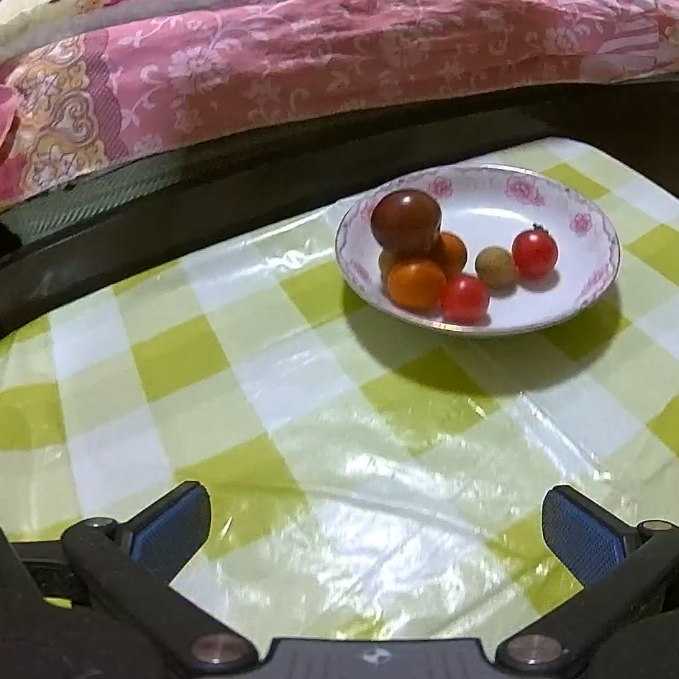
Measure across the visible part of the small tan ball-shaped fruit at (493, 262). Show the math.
Real size ≈ 2.7 cm
Endpoints: (489, 247), (501, 289)
Size in pixels = √((501 - 489)² + (289 - 247)²) = 44 px
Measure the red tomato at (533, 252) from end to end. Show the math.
Real size ≈ 3.0 cm
Endpoints: (523, 232), (546, 275)
Size in pixels = √((546 - 523)² + (275 - 232)²) = 49 px
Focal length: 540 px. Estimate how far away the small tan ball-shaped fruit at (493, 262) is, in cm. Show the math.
Depth = focal length × real size / size in pixels = 540 × 2.7 / 44 = 33.1 cm
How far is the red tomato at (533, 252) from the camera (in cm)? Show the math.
Depth = focal length × real size / size in pixels = 540 × 3.0 / 49 = 33.1 cm
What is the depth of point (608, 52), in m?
0.427
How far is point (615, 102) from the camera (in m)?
0.462
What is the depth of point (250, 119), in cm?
35.9
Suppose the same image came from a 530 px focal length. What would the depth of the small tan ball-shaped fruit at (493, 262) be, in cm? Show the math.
Depth = focal length × real size / size in pixels = 530 × 2.7 / 44 = 32.5 cm
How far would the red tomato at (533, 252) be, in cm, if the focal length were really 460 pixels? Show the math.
Depth = focal length × real size / size in pixels = 460 × 3.0 / 49 = 28.2 cm
